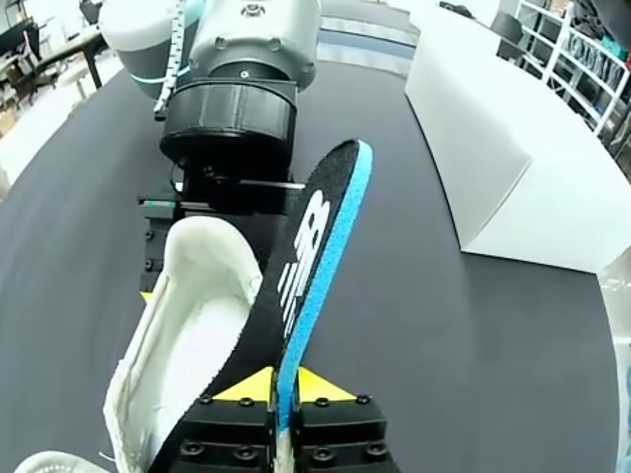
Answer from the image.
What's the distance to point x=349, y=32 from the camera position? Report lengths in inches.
31.8 in
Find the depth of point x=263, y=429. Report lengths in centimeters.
6.7 cm
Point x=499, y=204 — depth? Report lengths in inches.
9.0 in
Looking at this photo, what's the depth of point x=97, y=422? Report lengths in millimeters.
150 mm
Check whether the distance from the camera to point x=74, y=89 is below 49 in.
No
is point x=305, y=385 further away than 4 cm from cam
Yes
